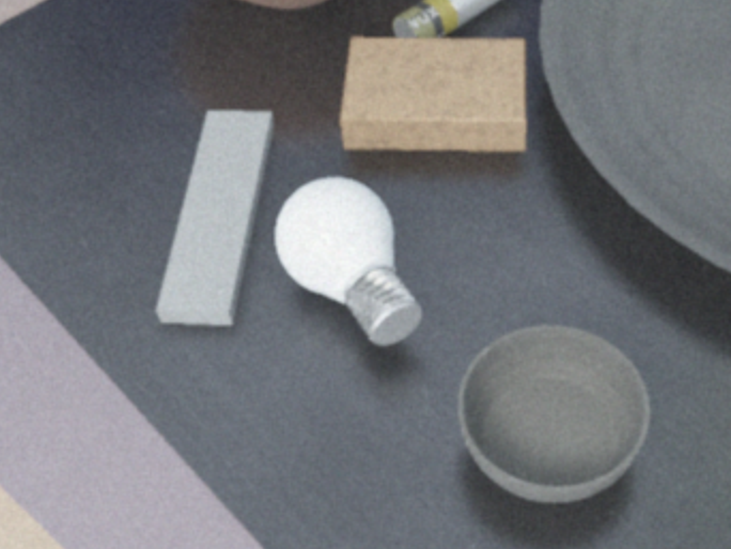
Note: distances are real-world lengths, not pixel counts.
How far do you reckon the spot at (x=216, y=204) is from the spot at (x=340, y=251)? 6.1 centimetres.
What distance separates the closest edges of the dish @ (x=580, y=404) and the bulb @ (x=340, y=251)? 2.3 centimetres.
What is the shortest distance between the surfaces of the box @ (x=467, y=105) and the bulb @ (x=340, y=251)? 3.4 centimetres.
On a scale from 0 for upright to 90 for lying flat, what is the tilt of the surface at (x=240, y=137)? 90 deg.
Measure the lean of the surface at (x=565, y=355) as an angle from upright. 20 deg.
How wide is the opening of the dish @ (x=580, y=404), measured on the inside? 4.8 centimetres.
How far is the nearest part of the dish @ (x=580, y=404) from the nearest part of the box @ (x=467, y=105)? 8.4 centimetres.
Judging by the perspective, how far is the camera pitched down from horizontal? 53 deg.
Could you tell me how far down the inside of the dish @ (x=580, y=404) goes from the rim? 1.7 centimetres.
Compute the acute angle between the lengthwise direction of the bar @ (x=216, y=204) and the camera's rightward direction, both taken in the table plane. 84 deg.
